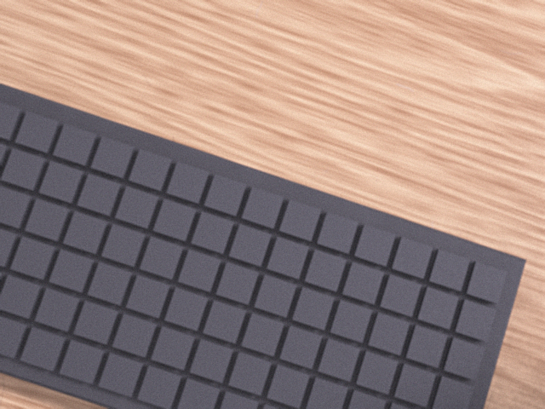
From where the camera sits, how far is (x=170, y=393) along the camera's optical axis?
29.4 centimetres

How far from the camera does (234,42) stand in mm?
328

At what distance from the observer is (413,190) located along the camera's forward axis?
1.067 ft

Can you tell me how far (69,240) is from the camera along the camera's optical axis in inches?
11.75

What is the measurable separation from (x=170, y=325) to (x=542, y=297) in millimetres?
188

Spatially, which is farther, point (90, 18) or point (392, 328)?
point (90, 18)

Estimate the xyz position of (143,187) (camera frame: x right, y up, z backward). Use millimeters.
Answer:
(-62, 8, -305)

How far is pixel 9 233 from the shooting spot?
298 millimetres

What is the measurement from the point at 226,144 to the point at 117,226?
0.069 metres

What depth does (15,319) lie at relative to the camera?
29.7cm

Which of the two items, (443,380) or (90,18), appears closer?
(443,380)

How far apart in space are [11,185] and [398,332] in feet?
0.648

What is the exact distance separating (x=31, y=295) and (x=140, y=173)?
76mm

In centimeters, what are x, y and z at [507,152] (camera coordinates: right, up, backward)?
(12.2, 2.7, -32.9)

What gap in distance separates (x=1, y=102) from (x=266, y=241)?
0.470 ft

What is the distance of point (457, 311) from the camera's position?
30.6 cm

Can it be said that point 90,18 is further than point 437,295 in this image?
Yes

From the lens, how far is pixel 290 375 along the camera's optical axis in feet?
0.975

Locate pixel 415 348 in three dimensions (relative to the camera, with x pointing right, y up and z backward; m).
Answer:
(0.068, -0.069, -0.301)

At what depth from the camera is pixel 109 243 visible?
299 mm

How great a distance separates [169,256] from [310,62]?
4.87 inches
